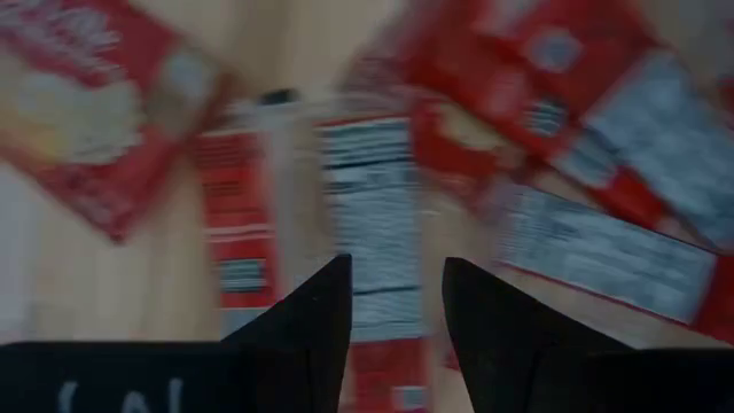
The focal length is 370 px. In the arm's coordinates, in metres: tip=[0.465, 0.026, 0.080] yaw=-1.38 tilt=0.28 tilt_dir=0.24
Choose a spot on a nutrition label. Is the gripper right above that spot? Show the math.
Nutrition label: pixel (567, 242)
Where the gripper would land: (393, 240)
Gap right in the image ≈ 0.082 m
Gap up in the image ≈ -0.001 m
Image right, in the arm's axes = (cos(yaw), sin(yaw)) = (cos(-1.38), sin(-1.38)) = (0.190, -0.982)
Image up, in the arm's axes = (-sin(yaw), cos(yaw)) = (0.982, 0.190)
Move = gap right * image right + gap up * image up = 0.082 * (0.190, -0.982) + (-0.001) * (0.982, 0.190) = (0.015, -0.081) m
Goal = tip + move = (0.465, 0.026) + (0.015, -0.081) = (0.480, -0.055) m
Length of the move = sqrt(0.015^2 + (-0.081)^2) = 0.082 m
Lined up (within 0.02 m)? 0.082 >= 0.02, so no
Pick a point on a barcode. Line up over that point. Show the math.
Barcode: pixel (408, 394)
Where the gripper would land: (393, 240)
Gap right in the image ≈ 0.008 m
Gap up in the image ≈ -0.079 m
Image right, in the arm's axes = (cos(yaw), sin(yaw)) = (cos(-1.38), sin(-1.38)) = (0.190, -0.982)
Image up, in the arm's axes = (-sin(yaw), cos(yaw)) = (0.982, 0.190)
Move = gap right * image right + gap up * image up = 0.008 * (0.190, -0.982) + (-0.079) * (0.982, 0.190) = (-0.076, -0.023) m
Goal = tip + move = (0.465, 0.026) + (-0.076, -0.023) = (0.389, 0.003) m
Length of the move = sqrt((-0.076)^2 + (-0.023)^2) = 0.079 m
Already lined up (within 0.02 m)? 0.079 >= 0.02, so no
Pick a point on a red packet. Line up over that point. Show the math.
Red packet: pixel (110, 86)
Where the gripper would land: (393, 240)
Gap right in the image ≈ -0.129 m
Gap up in the image ≈ 0.072 m
Image right, in the arm's axes = (cos(yaw), sin(yaw)) = (cos(-1.38), sin(-1.38)) = (0.190, -0.982)
Image up, in the arm's axes = (-sin(yaw), cos(yaw)) = (0.982, 0.190)
Move = gap right * image right + gap up * image up = -0.129 * (0.190, -0.982) + 0.072 * (0.982, 0.190) = (0.046, 0.140) m
Goal = tip + move = (0.465, 0.026) + (0.046, 0.140) = (0.511, 0.166) m
Length of the move = sqrt(0.046^2 + 0.140^2) = 0.147 m
Already lined up (within 0.02 m)? 0.147 >= 0.02, so no
